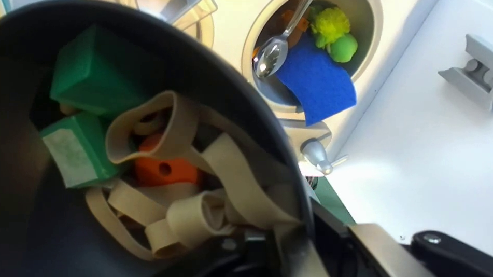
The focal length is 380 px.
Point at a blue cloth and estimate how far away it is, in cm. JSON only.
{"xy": [315, 78], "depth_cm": 44.2}
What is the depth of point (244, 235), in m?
0.122
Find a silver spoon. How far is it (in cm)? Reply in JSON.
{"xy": [272, 55], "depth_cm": 42.2}
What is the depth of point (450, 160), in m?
0.406
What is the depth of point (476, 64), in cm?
37.4
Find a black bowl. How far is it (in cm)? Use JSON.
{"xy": [48, 269], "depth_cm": 20.2}
